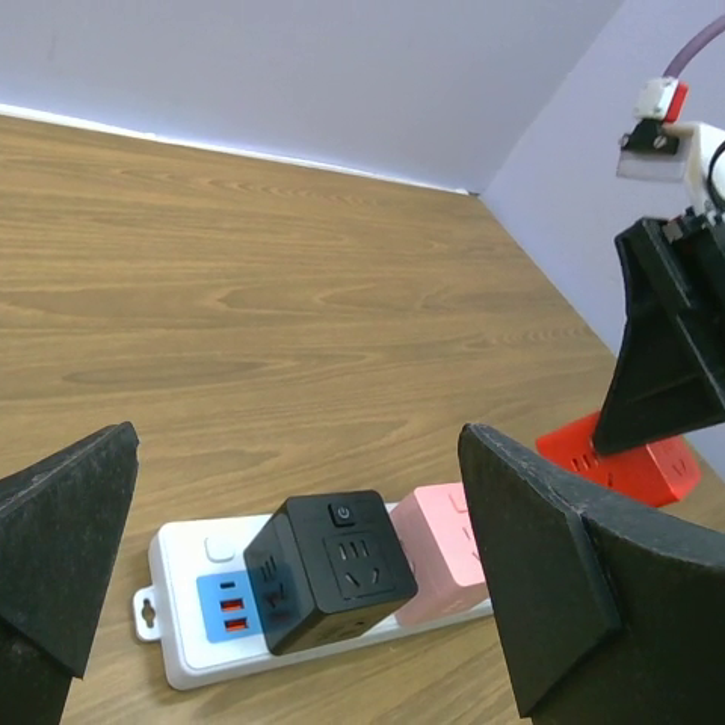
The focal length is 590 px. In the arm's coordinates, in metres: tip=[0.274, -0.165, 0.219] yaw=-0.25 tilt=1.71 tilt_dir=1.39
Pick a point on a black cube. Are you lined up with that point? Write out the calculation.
Black cube: at (333, 567)
Going straight down, the gripper lands at: (120, 703)
Gap right in the picture ≈ 0.070 m
Gap up in the picture ≈ 0.043 m
Picture right, in the arm's axes = (cos(yaw), sin(yaw)) = (cos(-0.25), sin(-0.25)) = (0.969, -0.247)
Picture up, in the arm's axes = (-sin(yaw), cos(yaw)) = (0.247, 0.969)
Move = gap right × picture right + gap up × picture up = 0.070 × (0.969, -0.247) + 0.043 × (0.247, 0.969) = (0.078, 0.024) m
New position = tip + move = (0.274, -0.165) + (0.078, 0.024) = (0.352, -0.141) m
Length of the move = √(0.078² + 0.024²) = 0.082 m
Lined up (within 0.02 m)? 0.082 ≥ 0.02, so no
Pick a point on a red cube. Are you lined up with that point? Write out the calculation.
Red cube: at (620, 461)
Going straight down, the gripper lands at: (120, 703)
Gap right in the picture ≈ 0.210 m
Gap up in the picture ≈ 0.103 m
Picture right, in the arm's axes = (cos(yaw), sin(yaw)) = (cos(-0.25), sin(-0.25)) = (0.969, -0.247)
Picture up, in the arm's axes = (-sin(yaw), cos(yaw)) = (0.247, 0.969)
Move = gap right × picture right + gap up × picture up = 0.210 × (0.969, -0.247) + 0.103 × (0.247, 0.969) = (0.229, 0.048) m
New position = tip + move = (0.274, -0.165) + (0.229, 0.048) = (0.503, -0.117) m
Length of the move = √(0.229² + 0.048²) = 0.234 m
Lined up (within 0.02 m)? 0.234 ≥ 0.02, so no
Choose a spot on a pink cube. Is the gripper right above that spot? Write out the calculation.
Pink cube: at (438, 552)
Going straight down, the gripper lands at: (120, 703)
Gap right in the picture ≈ 0.133 m
Gap up in the picture ≈ 0.068 m
Picture right, in the arm's axes = (cos(yaw), sin(yaw)) = (cos(-0.25), sin(-0.25)) = (0.969, -0.247)
Picture up, in the arm's axes = (-sin(yaw), cos(yaw)) = (0.247, 0.969)
Move = gap right × picture right + gap up × picture up = 0.133 × (0.969, -0.247) + 0.068 × (0.247, 0.969) = (0.146, 0.033) m
New position = tip + move = (0.274, -0.165) + (0.146, 0.033) = (0.420, -0.132) m
Length of the move = √(0.146² + 0.033²) = 0.150 m
Lined up (within 0.02 m)? 0.150 ≥ 0.02, so no
